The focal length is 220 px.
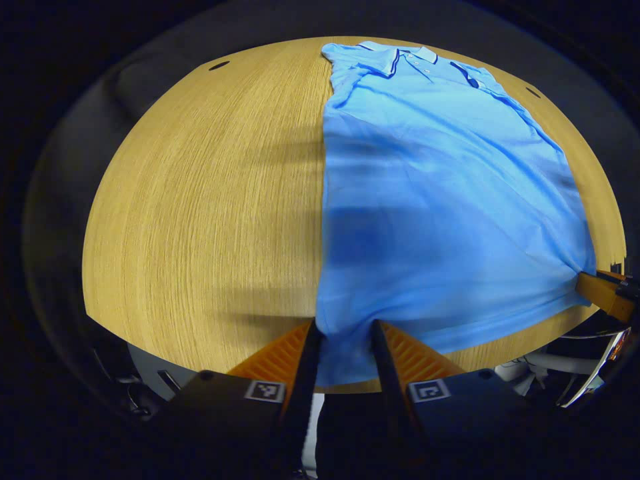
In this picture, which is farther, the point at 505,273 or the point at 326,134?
the point at 326,134

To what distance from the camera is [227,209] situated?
175 mm

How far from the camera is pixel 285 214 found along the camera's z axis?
16.8cm

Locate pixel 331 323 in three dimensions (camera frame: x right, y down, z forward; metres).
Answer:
(0.006, 0.064, 0.135)

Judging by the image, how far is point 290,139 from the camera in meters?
0.19

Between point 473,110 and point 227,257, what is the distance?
0.35m

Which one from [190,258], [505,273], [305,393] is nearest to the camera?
[305,393]

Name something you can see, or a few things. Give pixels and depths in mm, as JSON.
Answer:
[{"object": "pale wood-grain worktop", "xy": [197, 200], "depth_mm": 182}]

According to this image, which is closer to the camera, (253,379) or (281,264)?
(253,379)

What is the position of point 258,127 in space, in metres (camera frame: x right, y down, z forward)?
(-0.071, -0.140, 0.197)

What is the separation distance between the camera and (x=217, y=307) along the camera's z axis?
0.16 m

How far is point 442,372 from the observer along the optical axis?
0.07m

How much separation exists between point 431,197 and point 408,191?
0.80 inches

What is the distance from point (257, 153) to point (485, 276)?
23.8cm

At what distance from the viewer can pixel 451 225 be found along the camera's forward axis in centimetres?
14.4

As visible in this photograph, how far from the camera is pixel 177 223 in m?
0.18

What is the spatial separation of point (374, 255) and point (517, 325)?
0.519 feet

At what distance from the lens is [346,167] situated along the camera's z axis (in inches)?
6.61
